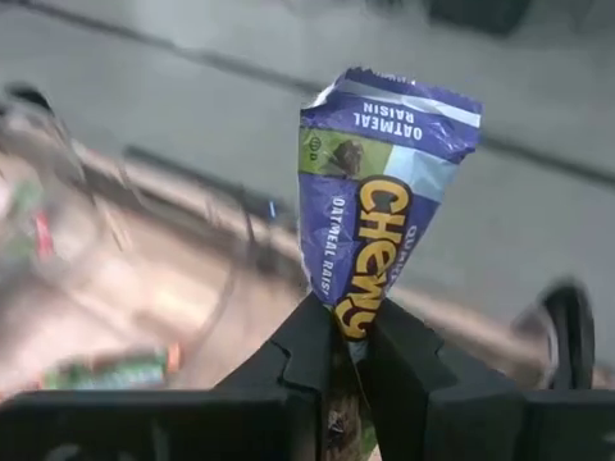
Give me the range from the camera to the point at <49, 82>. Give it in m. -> approximately 2.02 m
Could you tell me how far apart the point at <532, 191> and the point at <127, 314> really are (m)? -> approximately 1.59 m
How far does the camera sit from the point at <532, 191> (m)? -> approximately 1.56 m
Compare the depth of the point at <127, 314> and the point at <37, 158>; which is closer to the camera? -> the point at <127, 314>
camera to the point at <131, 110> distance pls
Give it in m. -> approximately 1.89 m
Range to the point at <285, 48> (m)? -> approximately 2.24 m
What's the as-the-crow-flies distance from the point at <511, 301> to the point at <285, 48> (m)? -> approximately 2.21 m
